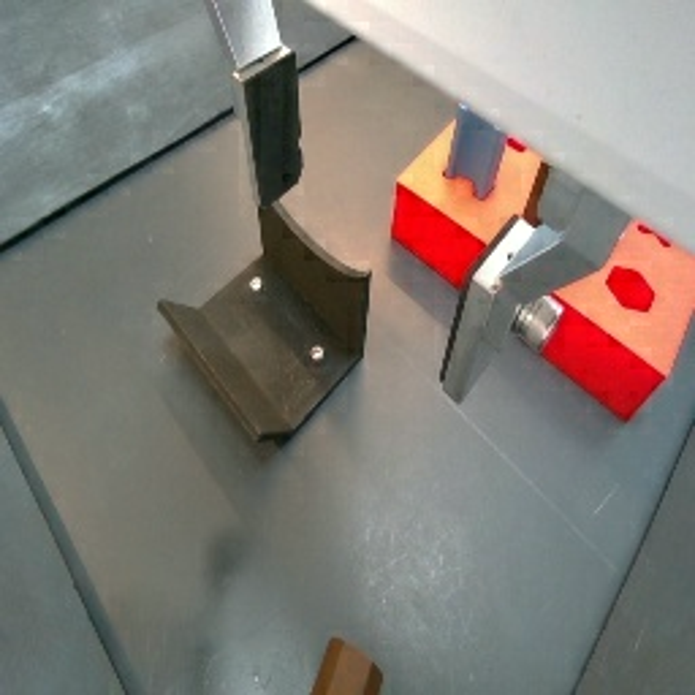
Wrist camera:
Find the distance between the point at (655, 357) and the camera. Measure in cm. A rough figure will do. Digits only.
29
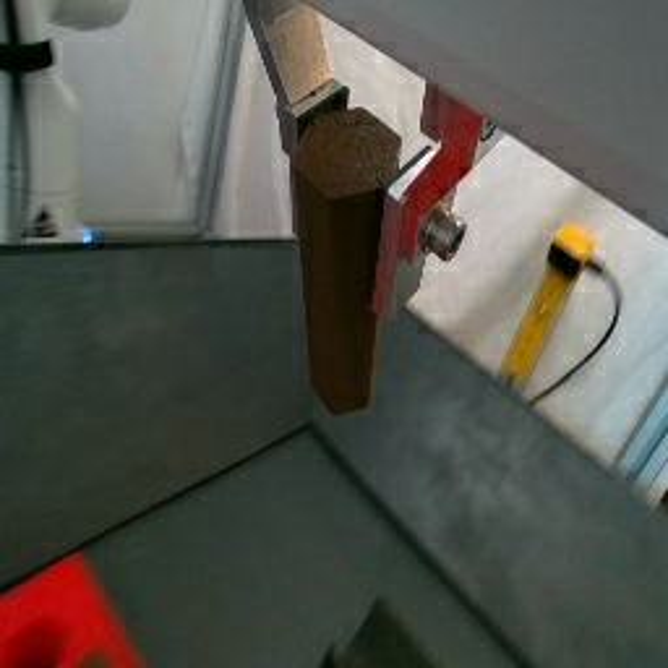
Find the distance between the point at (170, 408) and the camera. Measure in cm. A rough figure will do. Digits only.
45
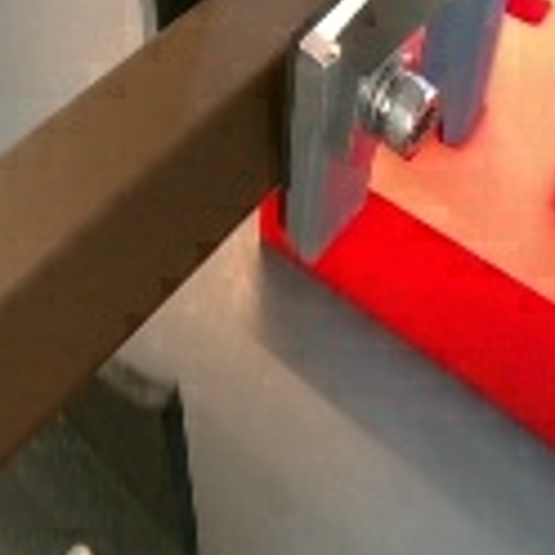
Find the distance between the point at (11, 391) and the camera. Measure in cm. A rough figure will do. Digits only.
10
